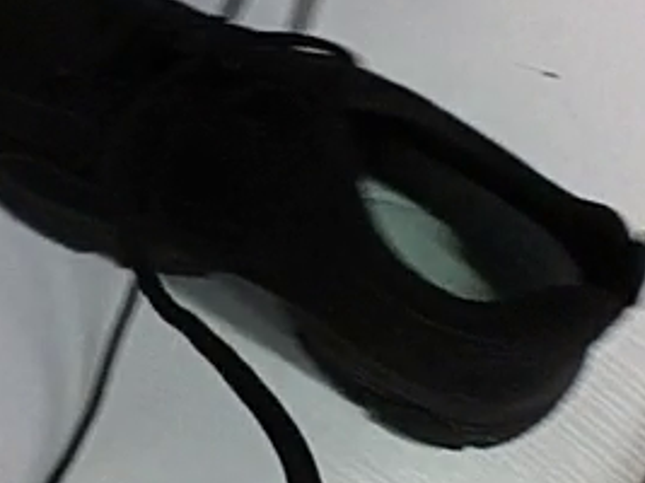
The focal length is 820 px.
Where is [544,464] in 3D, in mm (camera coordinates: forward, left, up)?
(314, -89, -89)

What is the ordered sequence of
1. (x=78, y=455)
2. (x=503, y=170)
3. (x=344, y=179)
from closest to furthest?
(x=344, y=179), (x=503, y=170), (x=78, y=455)

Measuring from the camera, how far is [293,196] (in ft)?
0.768

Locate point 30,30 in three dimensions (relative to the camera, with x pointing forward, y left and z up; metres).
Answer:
(0.263, 0.100, 0.072)

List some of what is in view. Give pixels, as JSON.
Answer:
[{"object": "thin black lace", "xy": [281, 440]}]

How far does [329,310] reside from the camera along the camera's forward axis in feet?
0.826

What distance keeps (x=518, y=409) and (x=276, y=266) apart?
0.095m

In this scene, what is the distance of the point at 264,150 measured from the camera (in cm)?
23.5

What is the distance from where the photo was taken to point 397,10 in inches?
14.67

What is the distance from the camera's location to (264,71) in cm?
23.9

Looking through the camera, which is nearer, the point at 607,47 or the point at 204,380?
the point at 204,380

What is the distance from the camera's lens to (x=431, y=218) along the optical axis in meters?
0.286

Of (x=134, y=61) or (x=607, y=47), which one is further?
(x=607, y=47)

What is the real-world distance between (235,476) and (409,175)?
0.126 m

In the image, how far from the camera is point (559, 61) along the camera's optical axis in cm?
38.0

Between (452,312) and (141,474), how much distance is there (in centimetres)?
13.2

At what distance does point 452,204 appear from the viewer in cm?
28.1

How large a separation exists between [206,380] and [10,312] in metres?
0.079
